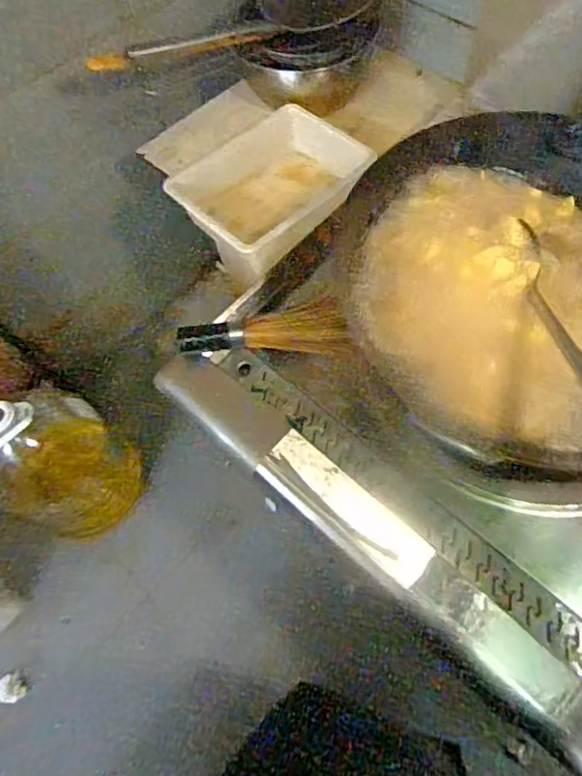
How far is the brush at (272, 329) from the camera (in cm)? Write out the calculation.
Opposite edges: (175, 351), (342, 314)
Real size across the view ≈ 26.3 cm
Apparent size = √((342 − 175)² + (351 − 314)²) = 171 px
Focal length ≈ 590 px
Distance = focal length × real size ÷ apparent size = 590 × 26.3 ÷ 171 = 90.7 cm
